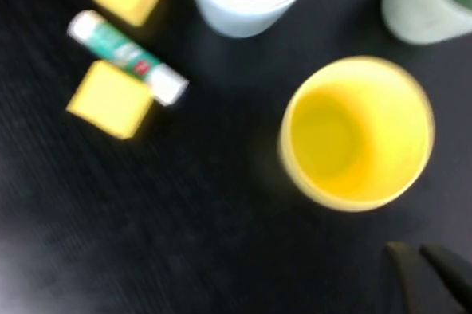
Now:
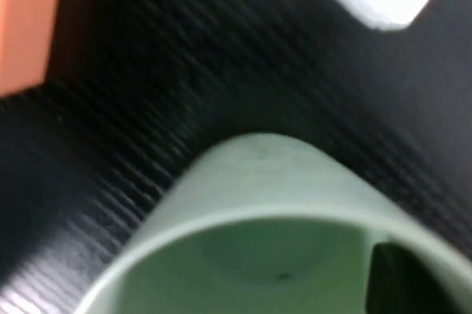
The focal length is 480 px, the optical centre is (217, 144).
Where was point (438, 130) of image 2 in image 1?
out of view
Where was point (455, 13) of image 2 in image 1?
out of view
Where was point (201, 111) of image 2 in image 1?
out of view
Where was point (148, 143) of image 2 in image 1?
out of view
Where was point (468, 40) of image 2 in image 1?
out of view
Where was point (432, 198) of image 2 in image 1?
out of view
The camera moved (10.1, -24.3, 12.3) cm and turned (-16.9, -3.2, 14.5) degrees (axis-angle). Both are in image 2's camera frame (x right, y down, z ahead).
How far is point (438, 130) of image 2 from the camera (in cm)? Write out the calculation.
Same point in image 1: out of view, so can't triangulate
Depth by eye ~ 18.1 cm
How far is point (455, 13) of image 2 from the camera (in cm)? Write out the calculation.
Same point in image 1: out of view, so can't triangulate
Depth by eye ~ 16.9 cm
